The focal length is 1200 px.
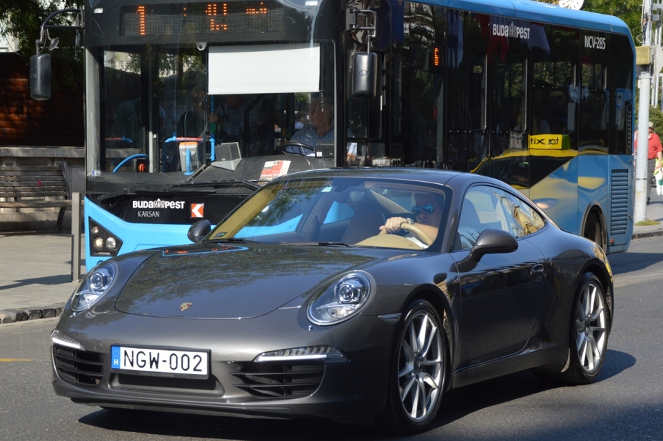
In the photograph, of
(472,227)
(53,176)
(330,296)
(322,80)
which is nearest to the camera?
(330,296)

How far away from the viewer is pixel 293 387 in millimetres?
5478

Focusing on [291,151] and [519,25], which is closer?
[291,151]

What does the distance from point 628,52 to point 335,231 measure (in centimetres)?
1074

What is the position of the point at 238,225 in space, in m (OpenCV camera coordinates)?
(-0.54, 0.03, 7.02)

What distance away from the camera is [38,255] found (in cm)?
1619

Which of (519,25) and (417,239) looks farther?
(519,25)

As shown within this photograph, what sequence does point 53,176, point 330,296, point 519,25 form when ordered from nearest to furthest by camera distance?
point 330,296 → point 519,25 → point 53,176

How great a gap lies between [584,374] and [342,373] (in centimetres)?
262

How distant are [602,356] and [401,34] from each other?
4.69 m

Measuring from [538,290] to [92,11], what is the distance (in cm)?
604

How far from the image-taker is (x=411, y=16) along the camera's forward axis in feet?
38.3

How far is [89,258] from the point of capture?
37.3ft

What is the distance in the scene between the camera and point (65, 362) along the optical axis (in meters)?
5.85

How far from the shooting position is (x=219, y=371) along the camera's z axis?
544 centimetres

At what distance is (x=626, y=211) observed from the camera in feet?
52.9

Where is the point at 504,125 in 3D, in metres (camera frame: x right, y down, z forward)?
(1.90, -1.04, 13.30)

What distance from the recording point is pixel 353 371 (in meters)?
5.53

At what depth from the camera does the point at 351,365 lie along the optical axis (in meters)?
5.52

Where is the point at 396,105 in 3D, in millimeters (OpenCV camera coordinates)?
(615, -1090, 11413)

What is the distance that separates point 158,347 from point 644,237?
58.0ft

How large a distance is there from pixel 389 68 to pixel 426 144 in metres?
0.99
